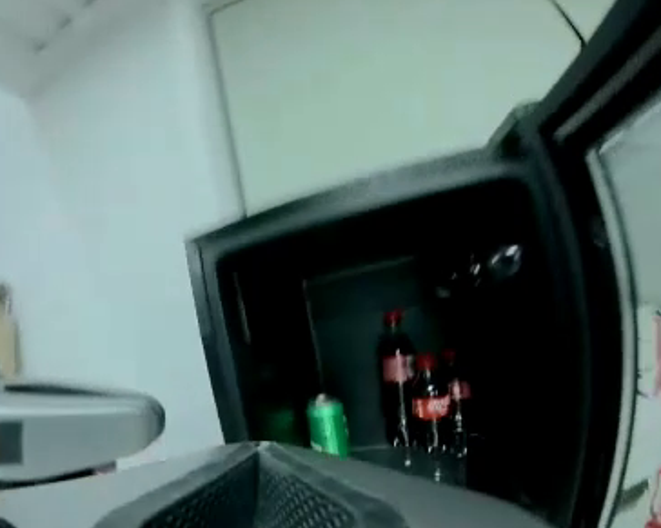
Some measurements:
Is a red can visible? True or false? false
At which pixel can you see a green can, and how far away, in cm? (327, 423), 40.0 centimetres
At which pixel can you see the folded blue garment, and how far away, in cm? This photo doesn't show any folded blue garment.
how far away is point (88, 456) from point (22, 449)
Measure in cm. The direct distance between point (22, 449) and point (88, 456) works out to 2.9 centimetres.
